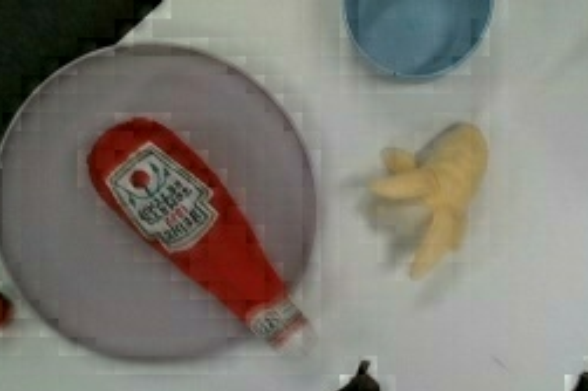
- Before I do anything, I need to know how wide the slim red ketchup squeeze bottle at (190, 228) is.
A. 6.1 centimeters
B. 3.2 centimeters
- A
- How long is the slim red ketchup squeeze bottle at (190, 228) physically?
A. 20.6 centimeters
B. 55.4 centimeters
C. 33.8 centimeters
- A
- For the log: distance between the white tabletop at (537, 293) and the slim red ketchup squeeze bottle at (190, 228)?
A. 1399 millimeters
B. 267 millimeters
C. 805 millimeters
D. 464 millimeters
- B
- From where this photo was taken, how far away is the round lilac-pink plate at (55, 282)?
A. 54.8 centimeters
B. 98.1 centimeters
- A
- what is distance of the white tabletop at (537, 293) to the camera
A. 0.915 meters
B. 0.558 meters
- B
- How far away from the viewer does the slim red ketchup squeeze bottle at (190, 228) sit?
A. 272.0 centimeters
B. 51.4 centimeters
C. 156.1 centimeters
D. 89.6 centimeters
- B
